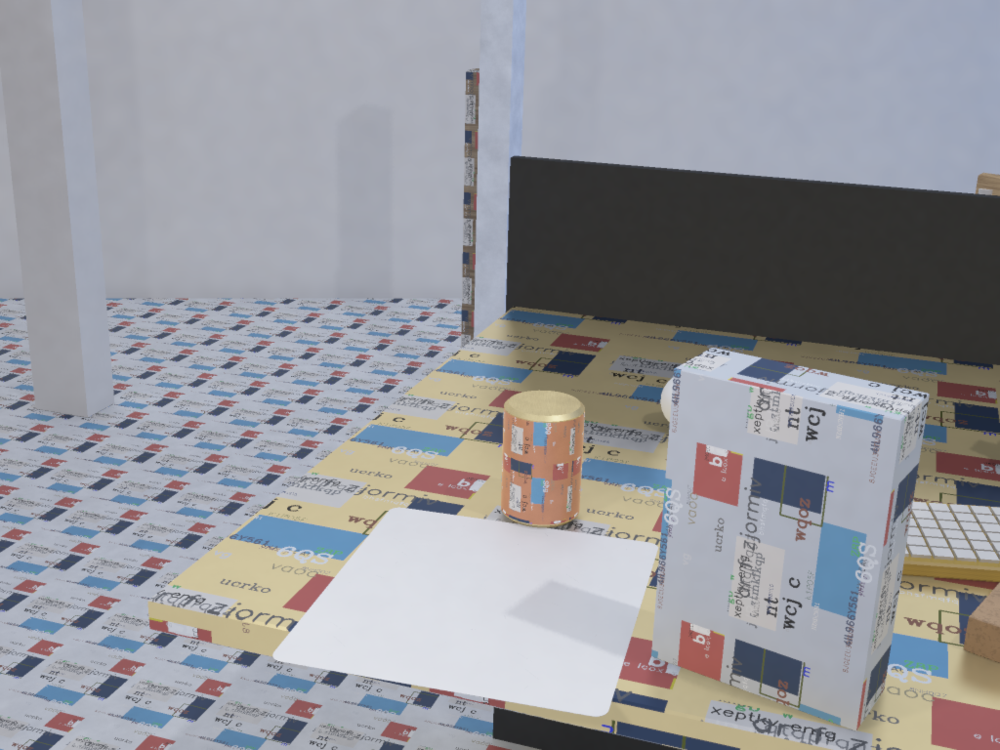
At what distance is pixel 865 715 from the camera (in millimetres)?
855

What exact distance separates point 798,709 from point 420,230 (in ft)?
12.415

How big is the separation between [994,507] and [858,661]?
1.319 ft

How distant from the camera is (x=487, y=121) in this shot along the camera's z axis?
3.035m

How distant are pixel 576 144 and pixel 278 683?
275.8 centimetres

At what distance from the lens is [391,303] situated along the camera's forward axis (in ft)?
14.922

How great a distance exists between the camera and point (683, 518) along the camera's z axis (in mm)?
875

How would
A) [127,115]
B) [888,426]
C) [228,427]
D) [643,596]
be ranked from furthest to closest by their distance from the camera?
1. [127,115]
2. [228,427]
3. [643,596]
4. [888,426]

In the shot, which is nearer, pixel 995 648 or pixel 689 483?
pixel 689 483

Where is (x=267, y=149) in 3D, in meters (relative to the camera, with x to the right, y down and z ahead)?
(-0.832, -0.804, 4.382)

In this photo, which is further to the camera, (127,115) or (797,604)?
(127,115)

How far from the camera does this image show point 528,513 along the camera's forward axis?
1.116 metres

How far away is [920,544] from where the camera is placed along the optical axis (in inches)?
42.36

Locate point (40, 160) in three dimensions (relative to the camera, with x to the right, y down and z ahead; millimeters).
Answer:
(-1188, -554, 3171)

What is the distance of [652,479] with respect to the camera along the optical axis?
123.3 cm

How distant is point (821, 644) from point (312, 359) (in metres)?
3.186

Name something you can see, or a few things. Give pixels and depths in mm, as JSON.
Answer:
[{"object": "can", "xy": [542, 458], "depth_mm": 1096}]

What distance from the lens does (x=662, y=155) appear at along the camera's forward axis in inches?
178.28
